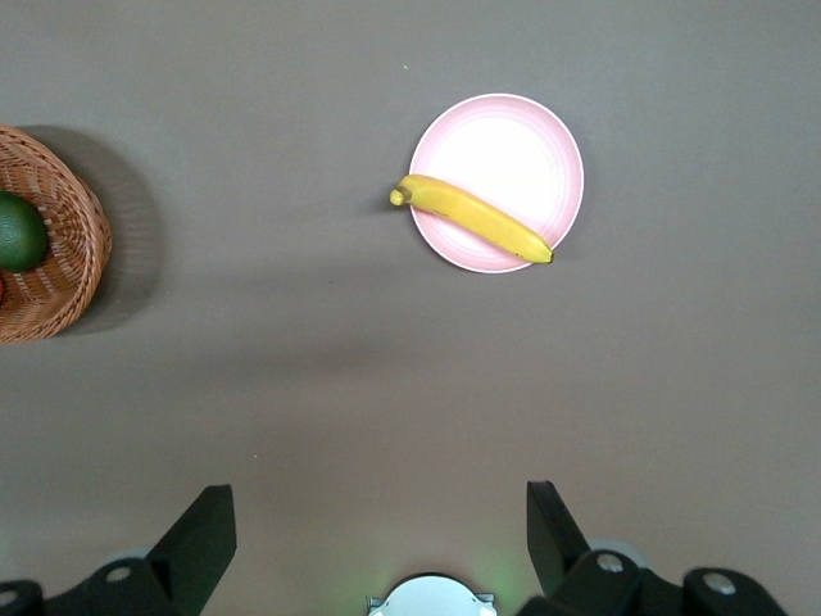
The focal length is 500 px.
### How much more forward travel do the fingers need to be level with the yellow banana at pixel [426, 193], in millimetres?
Approx. 401 millimetres.

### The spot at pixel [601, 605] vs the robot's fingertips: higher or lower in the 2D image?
In the 2D image, the spot at pixel [601, 605] appears lower than the robot's fingertips.

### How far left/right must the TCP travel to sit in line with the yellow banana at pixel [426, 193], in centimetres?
My estimate is 2.8 centimetres to the right.

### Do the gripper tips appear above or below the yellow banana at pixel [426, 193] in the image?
The gripper tips appear below the yellow banana at pixel [426, 193] in the image.

